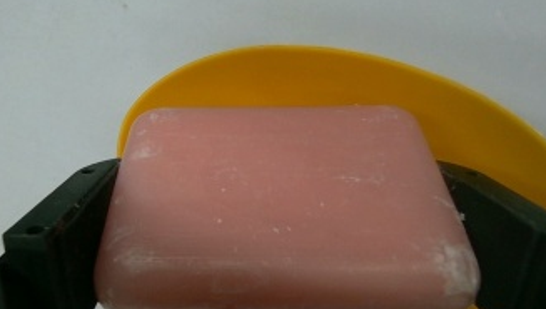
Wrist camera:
How long would a straight line from the yellow dish at pixel <475, 132> to the surface at <65, 289> be? Give it in mm. Digits only.
=> 104
Is the surface at <374, 74> more distant from the camera than 200 millimetres? (yes/no)
=> no
Looking at this photo, what's the depth of the yellow dish at pixel <475, 132>? Give it in mm. Digits only.
=> 102
